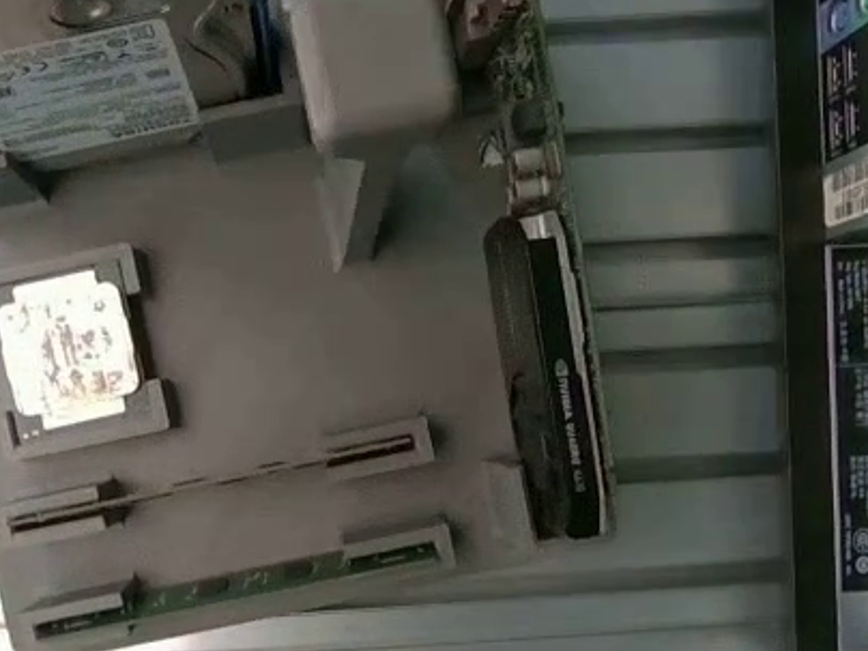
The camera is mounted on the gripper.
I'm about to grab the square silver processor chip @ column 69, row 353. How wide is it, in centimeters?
4.4 centimeters.

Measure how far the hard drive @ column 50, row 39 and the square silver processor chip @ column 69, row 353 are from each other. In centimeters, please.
11.0 centimeters.

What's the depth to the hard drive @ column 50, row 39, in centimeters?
19.8 centimeters.

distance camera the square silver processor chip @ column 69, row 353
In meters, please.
0.284 meters.

